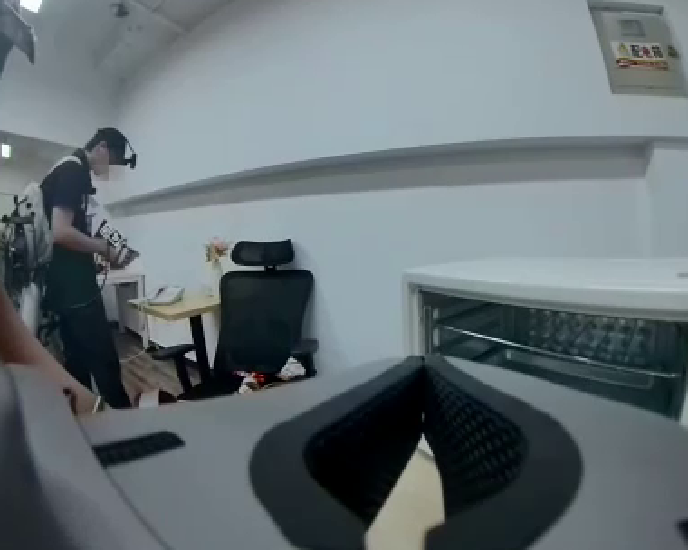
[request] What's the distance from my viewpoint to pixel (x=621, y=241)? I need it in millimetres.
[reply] 763 millimetres
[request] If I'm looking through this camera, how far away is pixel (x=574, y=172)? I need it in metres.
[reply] 0.826 metres
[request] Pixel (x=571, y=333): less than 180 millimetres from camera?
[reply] no
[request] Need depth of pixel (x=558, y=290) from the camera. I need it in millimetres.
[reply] 186 millimetres
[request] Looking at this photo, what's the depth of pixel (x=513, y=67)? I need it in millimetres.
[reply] 776 millimetres
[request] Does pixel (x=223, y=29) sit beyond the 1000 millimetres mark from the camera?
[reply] yes
